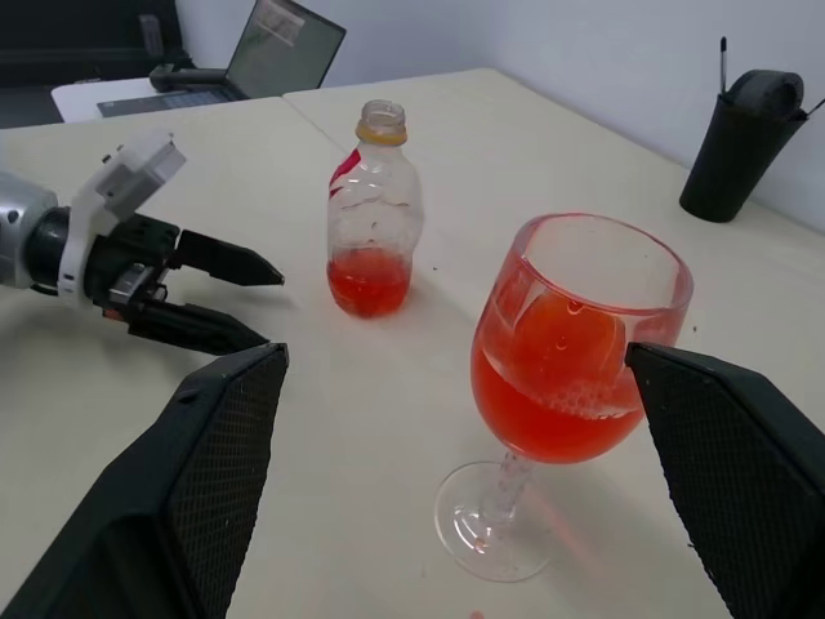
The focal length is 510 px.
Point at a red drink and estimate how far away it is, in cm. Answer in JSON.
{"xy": [368, 277], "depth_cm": 34.7}
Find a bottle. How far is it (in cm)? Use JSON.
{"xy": [374, 213], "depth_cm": 31.5}
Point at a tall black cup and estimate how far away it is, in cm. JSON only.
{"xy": [743, 142], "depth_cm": 48.4}
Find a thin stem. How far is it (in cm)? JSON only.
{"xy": [499, 499], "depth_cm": 27.5}
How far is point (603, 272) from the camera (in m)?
0.191
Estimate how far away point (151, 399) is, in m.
0.308
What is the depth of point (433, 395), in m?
0.334
